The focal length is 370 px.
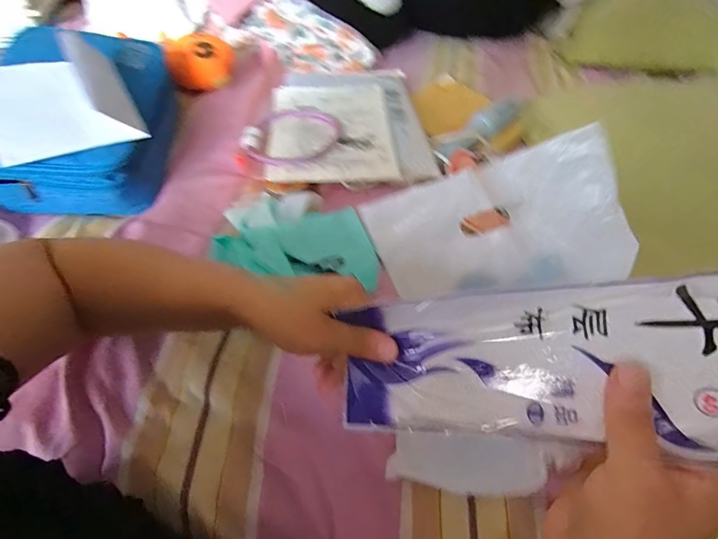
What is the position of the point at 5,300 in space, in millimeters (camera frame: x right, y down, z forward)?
(-253, 22, 262)

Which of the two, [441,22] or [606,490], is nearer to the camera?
[606,490]

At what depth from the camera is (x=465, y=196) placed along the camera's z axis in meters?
0.317

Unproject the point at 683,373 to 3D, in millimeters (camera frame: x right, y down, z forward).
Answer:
(168, 54, 189)

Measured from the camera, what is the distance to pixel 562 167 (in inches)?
11.20

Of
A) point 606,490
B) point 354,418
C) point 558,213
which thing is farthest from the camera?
point 558,213

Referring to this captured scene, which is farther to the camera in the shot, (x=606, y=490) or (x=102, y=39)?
(x=102, y=39)

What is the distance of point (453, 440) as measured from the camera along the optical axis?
0.974 feet

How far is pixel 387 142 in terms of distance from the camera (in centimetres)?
53.8

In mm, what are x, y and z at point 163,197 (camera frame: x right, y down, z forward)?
(-261, -96, 489)

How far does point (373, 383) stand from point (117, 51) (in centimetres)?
57.3

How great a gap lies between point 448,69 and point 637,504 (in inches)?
32.31

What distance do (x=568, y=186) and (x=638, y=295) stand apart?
120 mm

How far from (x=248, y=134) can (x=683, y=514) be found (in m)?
0.560

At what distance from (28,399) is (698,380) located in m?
0.482

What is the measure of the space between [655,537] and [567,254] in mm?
193

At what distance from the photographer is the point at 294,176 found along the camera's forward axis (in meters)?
0.479

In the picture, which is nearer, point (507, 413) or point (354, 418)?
point (507, 413)

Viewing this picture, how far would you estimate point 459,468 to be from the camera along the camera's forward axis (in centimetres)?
28.6

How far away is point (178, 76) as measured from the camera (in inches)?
22.35

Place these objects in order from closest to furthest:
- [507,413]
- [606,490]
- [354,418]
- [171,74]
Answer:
[606,490] < [507,413] < [354,418] < [171,74]

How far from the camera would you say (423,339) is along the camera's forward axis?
244 millimetres

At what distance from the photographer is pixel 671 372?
7.53 inches
